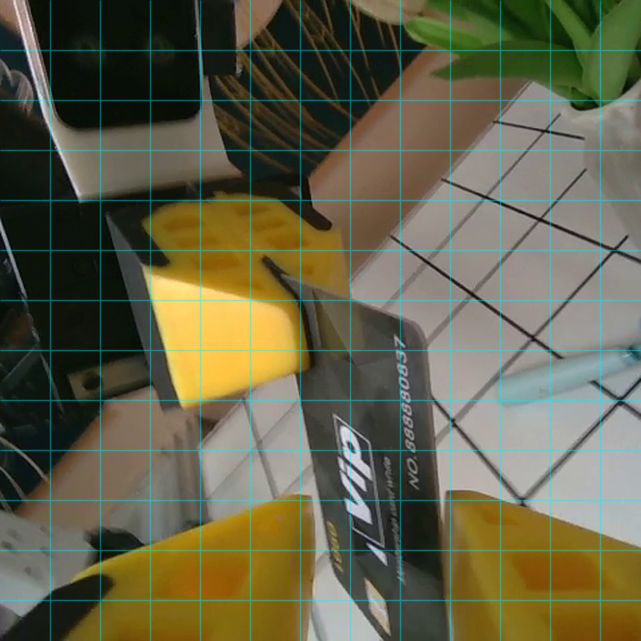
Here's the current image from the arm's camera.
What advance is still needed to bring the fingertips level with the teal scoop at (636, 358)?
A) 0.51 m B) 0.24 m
B
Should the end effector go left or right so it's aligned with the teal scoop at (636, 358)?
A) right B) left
A
